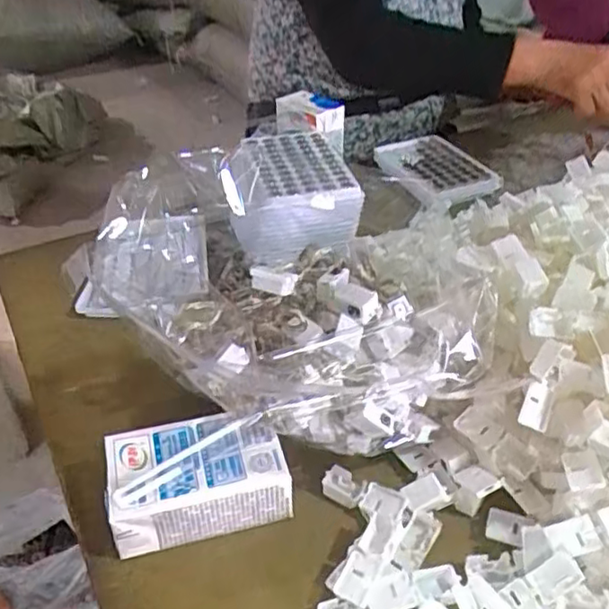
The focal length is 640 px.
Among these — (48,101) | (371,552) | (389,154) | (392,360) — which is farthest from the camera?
(48,101)

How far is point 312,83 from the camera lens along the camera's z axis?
0.932 m

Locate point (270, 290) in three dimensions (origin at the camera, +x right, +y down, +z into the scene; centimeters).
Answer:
(-2.1, -0.9, 39.5)

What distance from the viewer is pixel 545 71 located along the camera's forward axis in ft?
2.353

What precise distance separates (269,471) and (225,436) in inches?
1.47

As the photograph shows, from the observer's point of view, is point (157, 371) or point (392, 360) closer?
point (392, 360)

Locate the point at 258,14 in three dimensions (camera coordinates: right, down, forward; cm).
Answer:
(-6.6, -41.1, 90.4)

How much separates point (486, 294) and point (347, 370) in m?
0.094

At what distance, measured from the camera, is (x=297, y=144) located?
0.595 metres

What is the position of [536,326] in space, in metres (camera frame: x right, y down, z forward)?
(0.144, 0.014, 0.395)

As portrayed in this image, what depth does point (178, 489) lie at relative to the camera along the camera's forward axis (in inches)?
14.61

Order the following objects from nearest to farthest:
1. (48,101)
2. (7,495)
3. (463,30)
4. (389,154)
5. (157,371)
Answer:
(157,371), (389,154), (463,30), (7,495), (48,101)

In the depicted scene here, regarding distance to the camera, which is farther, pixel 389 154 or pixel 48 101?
pixel 48 101

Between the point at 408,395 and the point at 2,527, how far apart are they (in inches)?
31.41

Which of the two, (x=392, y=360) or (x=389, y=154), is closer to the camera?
(x=392, y=360)

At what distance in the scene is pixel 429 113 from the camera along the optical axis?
3.323ft

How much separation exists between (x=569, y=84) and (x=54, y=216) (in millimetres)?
1285

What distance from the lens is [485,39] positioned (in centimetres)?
107.1

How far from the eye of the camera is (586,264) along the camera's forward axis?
0.434 metres

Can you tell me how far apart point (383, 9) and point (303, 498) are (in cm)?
69.6

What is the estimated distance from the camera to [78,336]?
52.8 cm

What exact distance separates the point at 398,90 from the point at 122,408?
0.707 metres

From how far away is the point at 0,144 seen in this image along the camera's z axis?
154.3 centimetres
